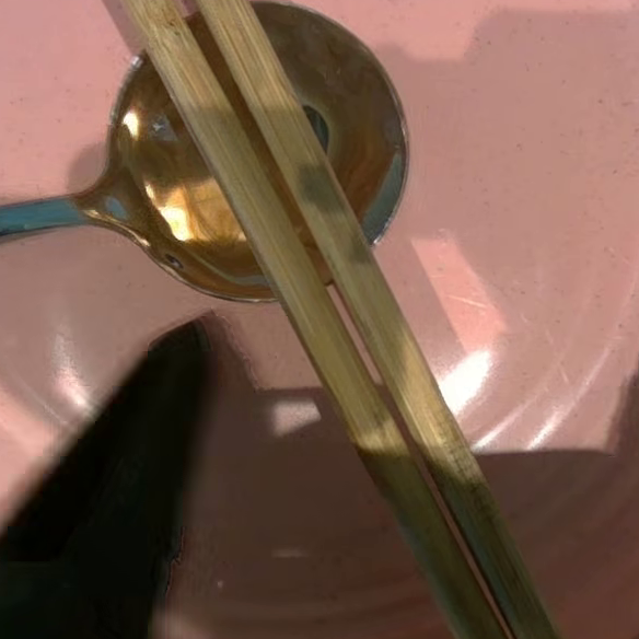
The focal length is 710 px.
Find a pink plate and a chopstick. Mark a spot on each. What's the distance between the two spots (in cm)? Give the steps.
Pink plate: at (629, 95), depth ≈ 13.7 cm
Chopstick: at (259, 148), depth ≈ 10.7 cm
Offset in the image plane ≈ 6.8 cm
Depth offset = 13.7 - 10.7 = 3.0 cm
Straight-line distance = √(offset in the image plane² + depth offset²) = √(6.8² + 3.0²) = 7.4 cm
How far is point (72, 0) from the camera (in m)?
0.124
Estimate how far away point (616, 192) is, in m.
0.138
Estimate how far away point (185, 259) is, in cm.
11.8
